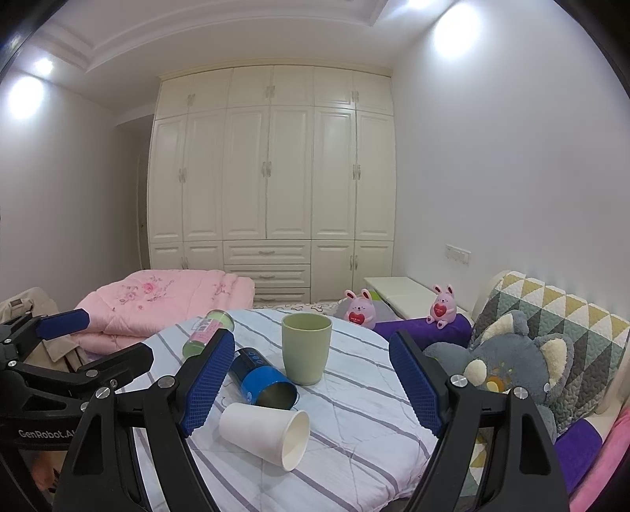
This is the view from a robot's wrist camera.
Input: Give your best guess for how wide the pale green cup at (306,350) is. I need it in inches. A rough figure will do. Number only.
Output: 3
Input: Which is the far one, the white paper cup at (264,429) or the grey plush toy at (508,362)?
Output: grey plush toy
Input: Estimate the distance that separates the grey plush toy at (508,362) and the white paper cup at (264,429). I need it in inches. A rough figure will do. Number only.
Output: 27
Input: What depth would a depth sensor at the camera report for the pale green cup at (306,350) in inches? A rough figure will do. Number only.
Output: 13
